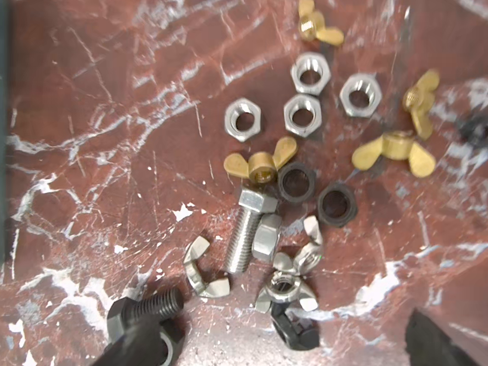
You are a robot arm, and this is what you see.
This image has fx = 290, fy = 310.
When the black screw located at x=146, y=306 is moved to the black nut located at x=295, y=330, does it go right or left in the photo?

Right

To reach the black screw located at x=146, y=306, does the silver bolt located at x=247, y=232 need to go left or right, judging by the image?

Left

Which way, up or down in the image, would the silver bolt located at x=247, y=232 have to slide to end up at the black screw located at x=146, y=306?

Down

To place the black nut located at x=295, y=330 at the silver bolt located at x=247, y=232, would a person move it down or up in the picture?

Up

